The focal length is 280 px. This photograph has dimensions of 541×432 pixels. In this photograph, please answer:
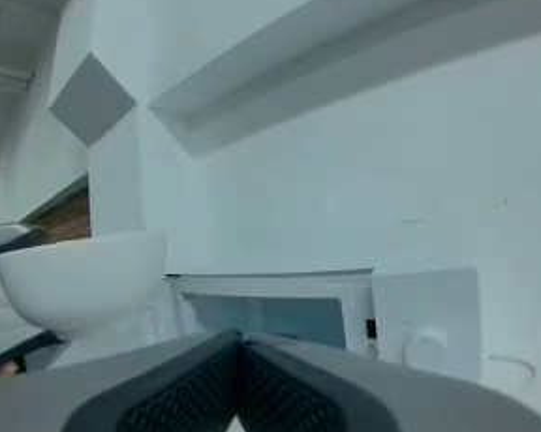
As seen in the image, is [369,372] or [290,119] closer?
[369,372]

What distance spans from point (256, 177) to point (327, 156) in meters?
0.197

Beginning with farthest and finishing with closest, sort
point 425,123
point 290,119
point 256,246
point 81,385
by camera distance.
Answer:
point 256,246
point 290,119
point 425,123
point 81,385

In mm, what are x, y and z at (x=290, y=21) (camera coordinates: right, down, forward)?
(47, -388, 493)

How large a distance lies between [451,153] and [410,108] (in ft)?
0.385

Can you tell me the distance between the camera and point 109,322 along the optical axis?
11.6cm

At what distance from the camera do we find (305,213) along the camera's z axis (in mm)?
643

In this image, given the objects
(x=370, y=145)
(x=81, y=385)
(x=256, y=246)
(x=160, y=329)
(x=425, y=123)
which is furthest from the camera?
(x=256, y=246)

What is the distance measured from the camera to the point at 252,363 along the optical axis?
97mm

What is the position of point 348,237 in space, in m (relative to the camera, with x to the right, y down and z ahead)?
(0.164, 0.046, 0.591)

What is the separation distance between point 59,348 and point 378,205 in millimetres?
550

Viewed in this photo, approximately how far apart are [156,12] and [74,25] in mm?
316

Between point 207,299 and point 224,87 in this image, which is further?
point 224,87

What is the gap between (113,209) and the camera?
78.3cm

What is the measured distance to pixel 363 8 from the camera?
480 millimetres

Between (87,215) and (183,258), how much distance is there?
95.2 centimetres

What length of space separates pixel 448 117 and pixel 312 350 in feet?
1.771

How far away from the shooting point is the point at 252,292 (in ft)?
1.207

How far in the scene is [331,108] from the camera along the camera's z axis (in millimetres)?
595

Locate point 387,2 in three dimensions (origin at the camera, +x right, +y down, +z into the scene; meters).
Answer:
(0.249, -0.424, 0.466)

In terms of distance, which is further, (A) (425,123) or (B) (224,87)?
(B) (224,87)

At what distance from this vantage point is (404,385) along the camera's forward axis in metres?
0.071

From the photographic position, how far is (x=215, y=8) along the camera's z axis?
1.867 feet
